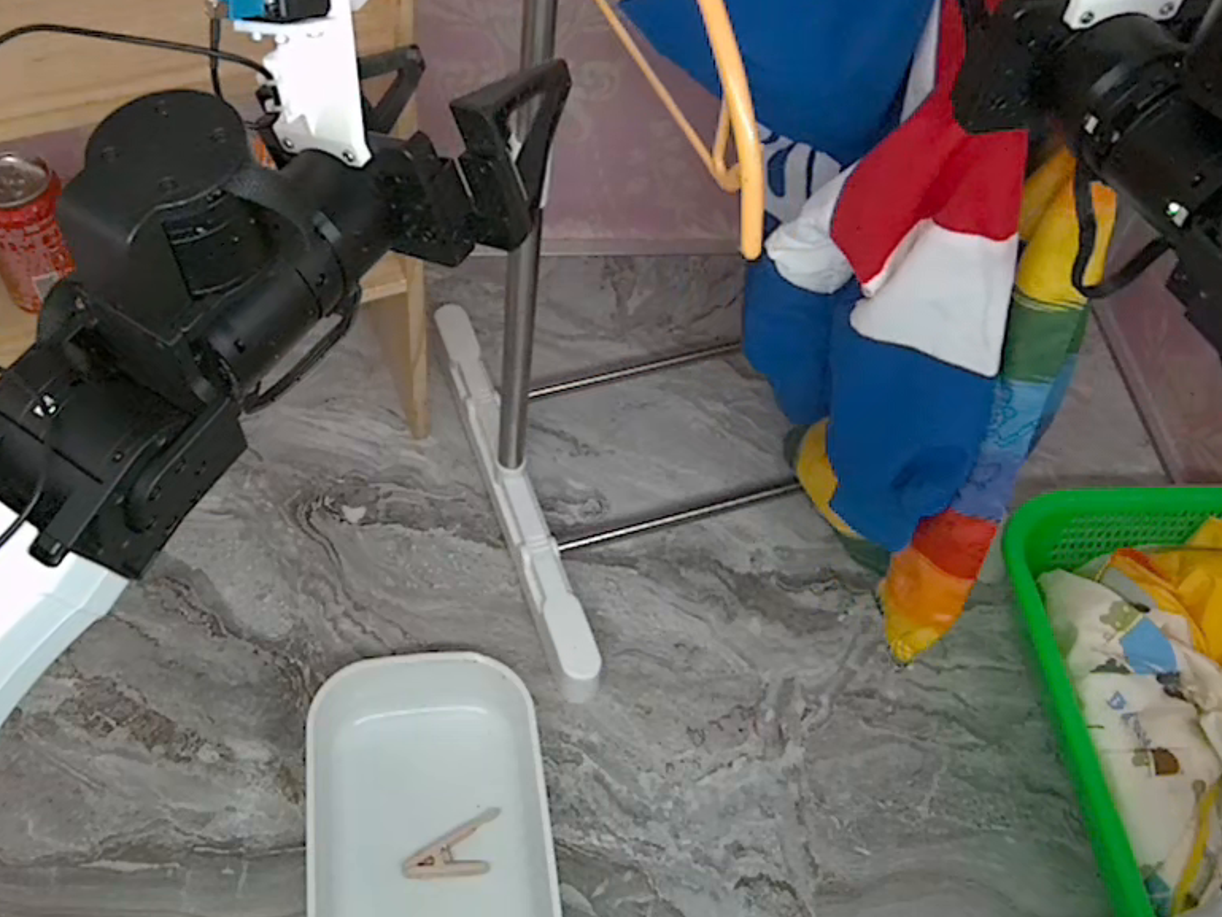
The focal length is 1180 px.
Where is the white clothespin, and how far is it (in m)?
(351, 849), 0.852 m
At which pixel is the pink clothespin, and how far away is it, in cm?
(436, 860), 83.8 cm
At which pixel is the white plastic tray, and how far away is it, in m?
(434, 835), 0.852 m
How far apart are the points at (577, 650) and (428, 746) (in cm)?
13.4
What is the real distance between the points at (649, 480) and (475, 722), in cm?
28.2
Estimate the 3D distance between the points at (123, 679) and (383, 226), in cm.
58.3
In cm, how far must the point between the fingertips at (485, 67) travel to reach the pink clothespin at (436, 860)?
56.7
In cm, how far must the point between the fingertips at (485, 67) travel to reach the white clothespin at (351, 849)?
57.8
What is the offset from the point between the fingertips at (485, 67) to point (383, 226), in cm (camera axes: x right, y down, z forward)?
-4.4, 8.3, -6.2
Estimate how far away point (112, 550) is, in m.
0.433
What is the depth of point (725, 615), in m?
0.968
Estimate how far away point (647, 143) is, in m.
1.161
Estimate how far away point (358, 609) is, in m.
0.974
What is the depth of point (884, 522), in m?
0.791
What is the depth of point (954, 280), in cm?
62.1
